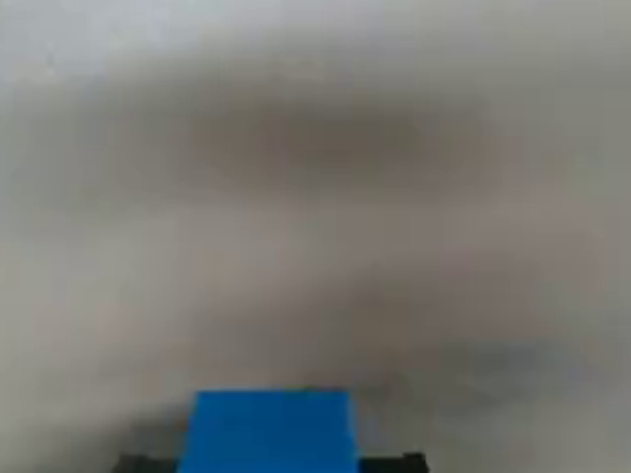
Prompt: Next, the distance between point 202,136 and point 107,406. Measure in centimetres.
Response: Approximately 6.6 centimeters.

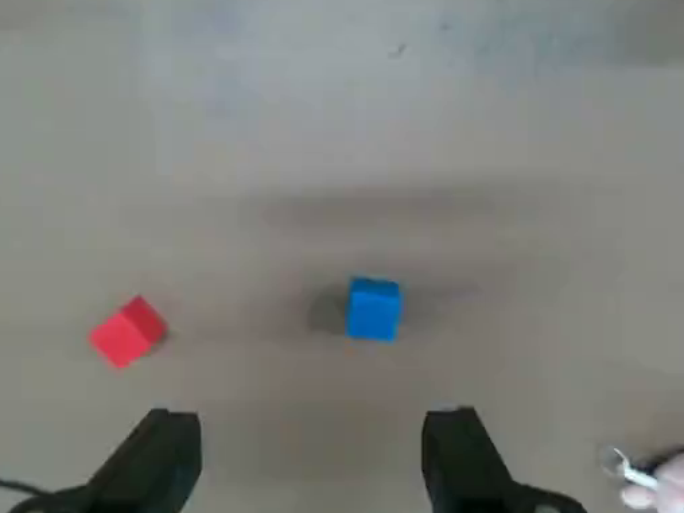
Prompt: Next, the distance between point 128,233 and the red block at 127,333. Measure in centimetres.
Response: Approximately 7.5 centimeters.

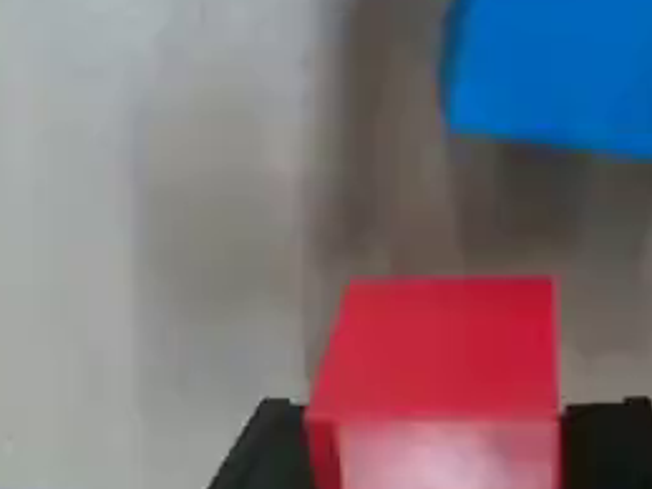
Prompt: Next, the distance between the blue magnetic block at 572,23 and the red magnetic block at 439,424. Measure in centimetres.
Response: Approximately 5.9 centimeters.

